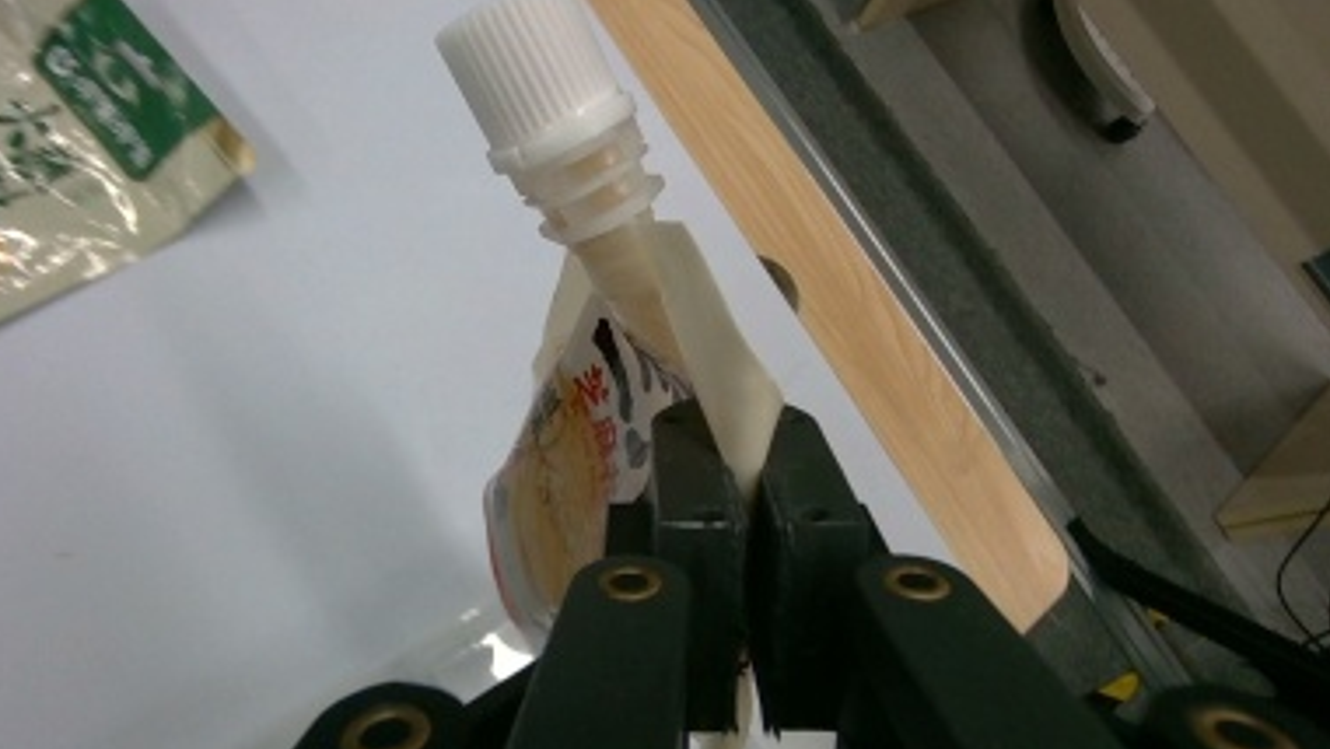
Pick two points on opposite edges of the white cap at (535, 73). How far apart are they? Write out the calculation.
Actual span ~ 1.7 cm
Endpoints: (471, 106), (596, 43)
Span in pixels = sqrt((596 - 471)**2 + (106 - 43)**2) = 140 px
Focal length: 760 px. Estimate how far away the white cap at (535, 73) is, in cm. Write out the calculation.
Distance from the camera = focal length * actual span / span in pixels = 760 * 1.7 / 140 = 9.2 cm
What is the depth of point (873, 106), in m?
1.43
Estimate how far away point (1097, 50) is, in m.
1.56
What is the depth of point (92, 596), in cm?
28.0
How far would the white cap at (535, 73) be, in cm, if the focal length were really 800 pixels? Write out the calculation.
Distance from the camera = focal length * actual span / span in pixels = 800 * 1.7 / 140 = 9.7 cm
